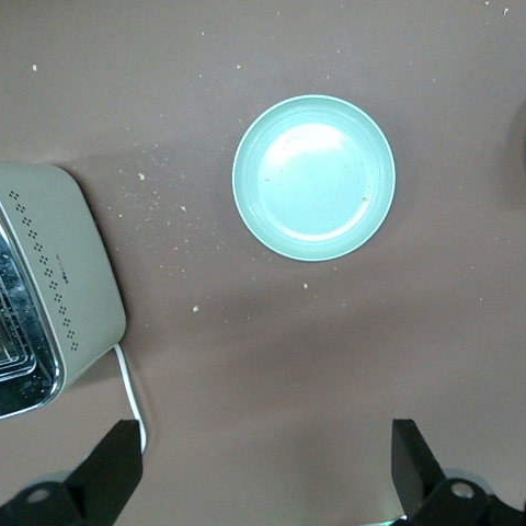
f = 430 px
Could you tell me whether the blue plate at <315, 172> would fit into a gap 0.3 meters wide? Answer yes or no. yes
hey which is further back, the toaster at <32, 307> or the blue plate at <315, 172> blue plate
In three-dimensional space, how far apart are the blue plate at <315, 172> and the toaster at <32, 307> (m)? No need to be exact. Number only. 0.34
